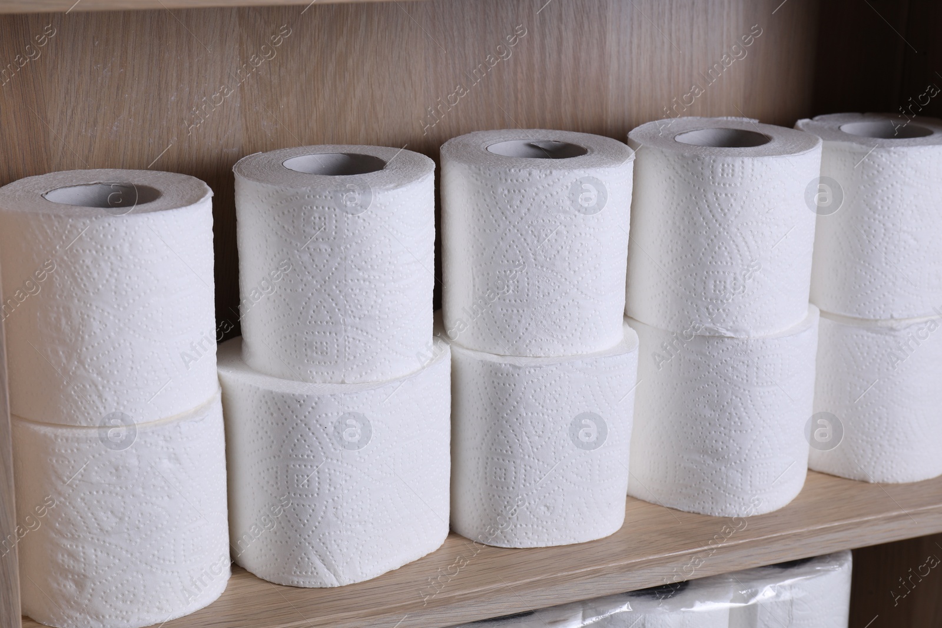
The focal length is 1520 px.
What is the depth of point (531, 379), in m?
0.739
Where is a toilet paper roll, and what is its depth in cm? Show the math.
Pixel: (337, 472)
Edges: (231, 481), (450, 462)
Apparent size = sqrt((450 - 231)^2 + (481 - 462)^2) = 220 px
True size ≈ 10.4 cm
Depth = focal length * true size / apparent size = 1520 * 10.4 / 220 = 71.9 cm
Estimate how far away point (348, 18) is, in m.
0.776
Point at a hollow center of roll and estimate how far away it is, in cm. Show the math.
Pixel: (103, 195)
Edges: (42, 195), (159, 194)
Apparent size = sqrt((159 - 42)^2 + (195 - 194)^2) = 117 px
True size ≈ 5.4 cm
Depth = focal length * true size / apparent size = 1520 * 5.4 / 117 = 70.2 cm
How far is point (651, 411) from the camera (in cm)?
79.6
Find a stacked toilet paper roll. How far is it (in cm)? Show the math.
Pixel: (337, 368)
Edges: (337, 146), (337, 583)
Apparent size = 583 - 146 = 437 px
True size ≈ 20.5 cm
Depth = focal length * true size / apparent size = 1520 * 20.5 / 437 = 71.3 cm
